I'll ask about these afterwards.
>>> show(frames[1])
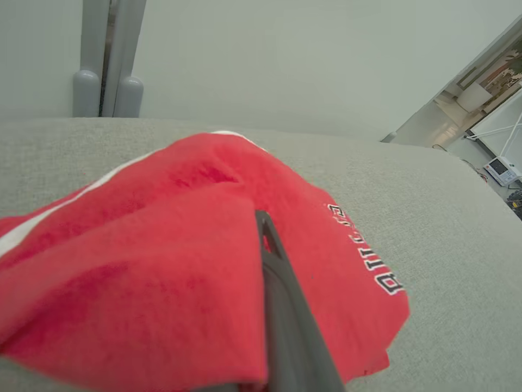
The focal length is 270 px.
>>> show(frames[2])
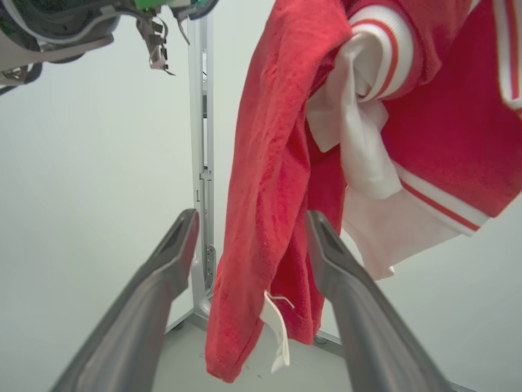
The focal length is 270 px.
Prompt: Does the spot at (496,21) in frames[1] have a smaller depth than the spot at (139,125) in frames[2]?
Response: nope

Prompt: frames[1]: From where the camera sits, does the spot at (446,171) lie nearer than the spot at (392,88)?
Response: yep

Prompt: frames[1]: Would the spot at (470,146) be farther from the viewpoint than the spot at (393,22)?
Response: yep

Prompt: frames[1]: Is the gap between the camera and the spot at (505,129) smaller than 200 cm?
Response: nope

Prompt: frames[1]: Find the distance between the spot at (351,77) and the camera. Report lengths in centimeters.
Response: 69.1

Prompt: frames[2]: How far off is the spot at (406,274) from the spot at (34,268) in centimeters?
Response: 77.6

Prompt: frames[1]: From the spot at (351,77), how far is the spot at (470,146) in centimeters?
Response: 303.9

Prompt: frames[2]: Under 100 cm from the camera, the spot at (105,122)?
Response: yep

